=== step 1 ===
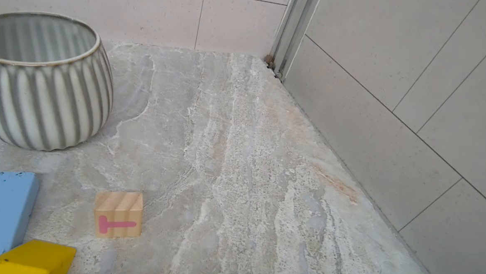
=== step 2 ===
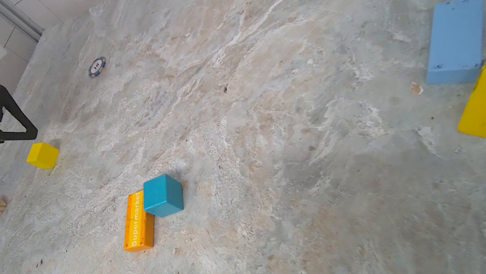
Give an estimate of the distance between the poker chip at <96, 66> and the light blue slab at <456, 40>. 489 mm
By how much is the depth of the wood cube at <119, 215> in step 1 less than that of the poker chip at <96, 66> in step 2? 324 mm
